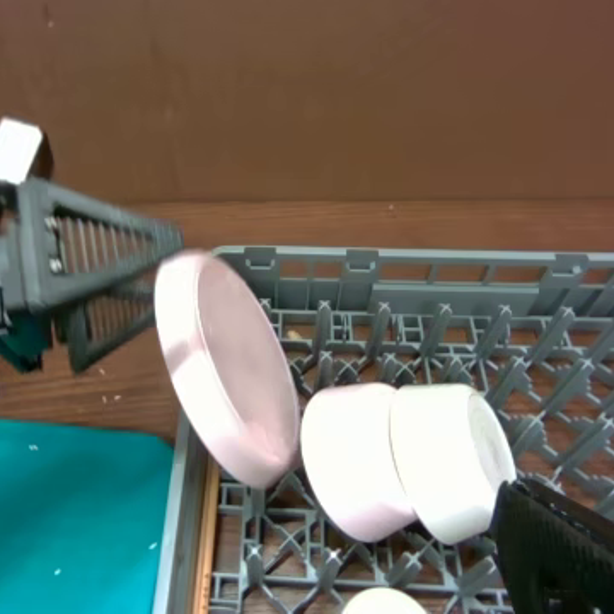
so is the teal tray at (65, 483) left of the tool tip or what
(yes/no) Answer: yes
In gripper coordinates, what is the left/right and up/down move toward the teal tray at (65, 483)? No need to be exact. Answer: The sideways and vertical offset from the gripper's axis to the teal tray at (65, 483) is 15 centimetres to the left and 28 centimetres down.
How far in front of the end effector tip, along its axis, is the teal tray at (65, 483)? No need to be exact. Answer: The approach depth from the fingertips to the teal tray at (65, 483) is about 31 centimetres.
